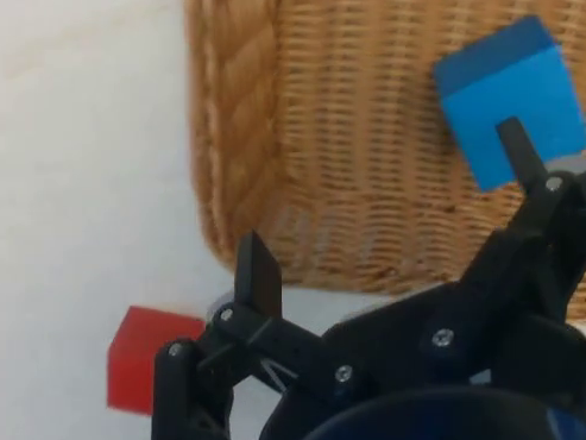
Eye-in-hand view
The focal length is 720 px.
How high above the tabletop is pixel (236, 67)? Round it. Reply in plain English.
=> It's 2 inches up.
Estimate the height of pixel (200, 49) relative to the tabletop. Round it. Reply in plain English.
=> Its height is 3 inches.
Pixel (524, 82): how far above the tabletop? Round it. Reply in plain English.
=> It's 3 inches up.
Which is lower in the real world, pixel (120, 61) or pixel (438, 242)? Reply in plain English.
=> Pixel (120, 61) is lower.
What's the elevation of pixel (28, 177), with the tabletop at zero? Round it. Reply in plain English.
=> Its height is 0 inches.
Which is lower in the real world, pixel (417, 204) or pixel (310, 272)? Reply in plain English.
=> Pixel (417, 204) is lower.
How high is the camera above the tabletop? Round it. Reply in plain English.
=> It's 15 inches up.
